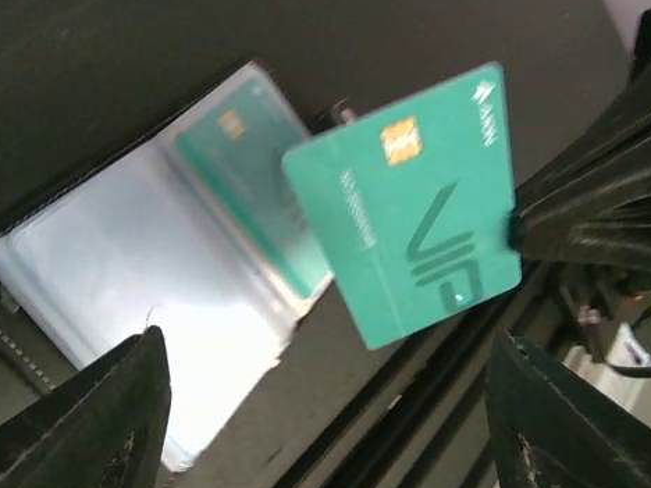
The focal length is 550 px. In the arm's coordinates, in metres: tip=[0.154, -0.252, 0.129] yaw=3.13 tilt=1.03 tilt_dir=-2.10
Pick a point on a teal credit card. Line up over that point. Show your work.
Teal credit card: pixel (405, 192)
Spot straight below the gripper: (108, 378)
Offset right in the picture ≈ 0.032 m
Offset up in the picture ≈ 0.043 m
Picture right, in the arm's axes = (cos(yaw), sin(yaw)) = (cos(3.13), sin(3.13)) = (-1.000, 0.012)
Picture up, in the arm's axes = (-sin(yaw), cos(yaw)) = (-0.012, -1.000)
Move = offset right · picture right + offset up · picture up = 0.032 · (-1.000, 0.012) + 0.043 · (-0.012, -1.000) = (-0.033, -0.043) m
Goal = tip + move = (0.154, -0.252) + (-0.033, -0.043) = (0.121, -0.295) m
Distance to move = √((-0.033)² + (-0.043)²) = 0.054 m
Lined up to begin with (within 0.02 m)? 0.054 ≥ 0.02, so no
